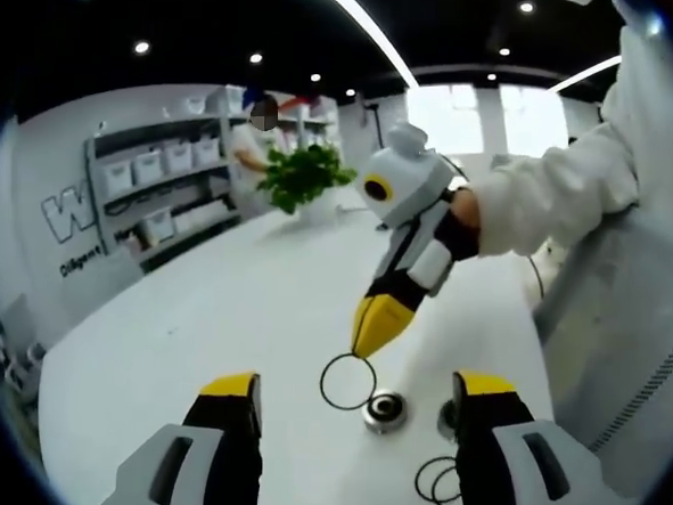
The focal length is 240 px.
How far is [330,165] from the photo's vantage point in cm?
78.5

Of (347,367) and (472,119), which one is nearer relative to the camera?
(347,367)

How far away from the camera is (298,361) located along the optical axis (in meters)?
0.276

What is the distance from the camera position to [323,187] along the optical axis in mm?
807

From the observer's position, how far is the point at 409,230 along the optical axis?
213 millimetres

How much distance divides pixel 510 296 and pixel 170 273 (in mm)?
967

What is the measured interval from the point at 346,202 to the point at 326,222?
0.342 m

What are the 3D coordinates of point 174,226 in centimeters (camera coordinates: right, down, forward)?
(-158.5, -27.0, 198.4)

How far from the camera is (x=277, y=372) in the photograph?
263mm

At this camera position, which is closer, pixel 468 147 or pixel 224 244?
pixel 224 244

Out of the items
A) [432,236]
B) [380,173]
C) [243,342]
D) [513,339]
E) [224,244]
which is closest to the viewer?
[432,236]

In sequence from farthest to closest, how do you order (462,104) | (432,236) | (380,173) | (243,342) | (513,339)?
(462,104), (243,342), (513,339), (380,173), (432,236)

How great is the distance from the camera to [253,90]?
294.8 centimetres

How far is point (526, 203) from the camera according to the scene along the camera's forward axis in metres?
0.166

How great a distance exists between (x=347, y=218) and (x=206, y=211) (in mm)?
2057

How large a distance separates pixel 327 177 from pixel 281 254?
31.0cm

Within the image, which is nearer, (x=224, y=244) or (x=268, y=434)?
(x=268, y=434)

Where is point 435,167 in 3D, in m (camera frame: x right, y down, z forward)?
(0.080, -0.071, 0.178)

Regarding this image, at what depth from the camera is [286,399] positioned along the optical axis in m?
0.223

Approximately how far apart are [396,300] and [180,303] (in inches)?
21.09

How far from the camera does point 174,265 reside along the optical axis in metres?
0.809

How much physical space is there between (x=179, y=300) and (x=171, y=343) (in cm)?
19.2

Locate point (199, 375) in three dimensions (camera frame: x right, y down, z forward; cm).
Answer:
(-19.3, 16.6, 26.6)
